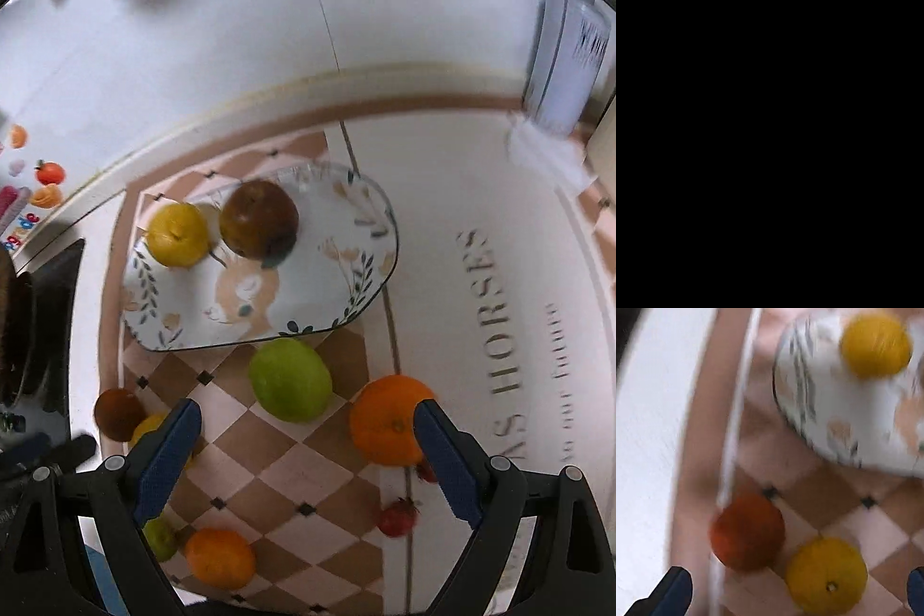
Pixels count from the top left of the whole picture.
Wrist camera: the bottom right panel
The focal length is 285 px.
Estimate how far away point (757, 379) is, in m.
0.247
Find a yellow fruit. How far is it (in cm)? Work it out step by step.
Pixel: (826, 574)
Edges: (791, 597), (862, 557)
Apparent span = sqrt((862 - 791)^2 + (597 - 557)^2) = 81 px
True span: about 5.6 cm
Depth = focal length * true span / apparent span = 285 * 5.6 / 81 = 19.7 cm
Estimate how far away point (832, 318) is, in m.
0.243
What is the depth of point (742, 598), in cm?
22.1
